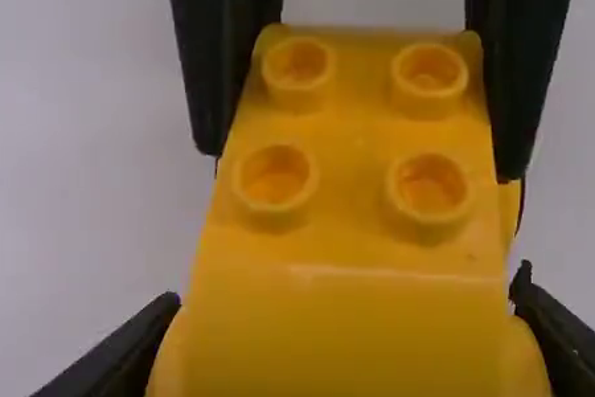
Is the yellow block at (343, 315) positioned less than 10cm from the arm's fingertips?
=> yep
